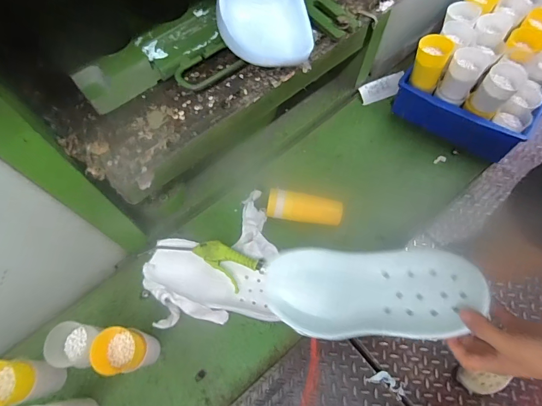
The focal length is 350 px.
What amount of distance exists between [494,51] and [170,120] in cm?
66.7

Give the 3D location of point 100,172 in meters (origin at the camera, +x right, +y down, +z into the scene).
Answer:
(-0.238, -0.043, 0.479)

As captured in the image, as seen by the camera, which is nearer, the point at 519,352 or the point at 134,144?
the point at 519,352

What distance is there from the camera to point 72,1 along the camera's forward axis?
20.20 inches

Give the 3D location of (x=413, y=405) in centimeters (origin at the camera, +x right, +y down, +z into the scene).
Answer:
(39.6, 56.7, 98.2)

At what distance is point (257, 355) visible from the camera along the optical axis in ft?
2.130

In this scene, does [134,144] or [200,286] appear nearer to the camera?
[134,144]

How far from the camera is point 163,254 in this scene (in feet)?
2.259

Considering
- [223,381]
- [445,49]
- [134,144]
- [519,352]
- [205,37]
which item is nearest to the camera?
[519,352]

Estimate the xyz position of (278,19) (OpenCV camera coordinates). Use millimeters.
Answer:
(10, -256, 486)

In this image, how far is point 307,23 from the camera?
48.3 centimetres

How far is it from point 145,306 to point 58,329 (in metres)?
0.186

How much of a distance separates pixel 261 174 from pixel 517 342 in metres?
0.534

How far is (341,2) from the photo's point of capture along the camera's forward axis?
55.5 cm

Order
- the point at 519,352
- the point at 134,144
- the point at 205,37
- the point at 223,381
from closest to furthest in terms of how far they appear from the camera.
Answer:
the point at 519,352 → the point at 134,144 → the point at 205,37 → the point at 223,381

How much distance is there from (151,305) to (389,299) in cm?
46.4

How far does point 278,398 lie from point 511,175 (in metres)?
1.079

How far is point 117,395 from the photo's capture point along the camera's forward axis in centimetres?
62.1

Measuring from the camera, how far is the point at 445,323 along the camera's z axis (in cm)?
43.0

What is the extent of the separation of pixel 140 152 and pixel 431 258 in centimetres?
41.0

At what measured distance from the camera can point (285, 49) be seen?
18.34 inches

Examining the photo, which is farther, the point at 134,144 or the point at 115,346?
the point at 115,346

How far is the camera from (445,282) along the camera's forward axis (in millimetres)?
450
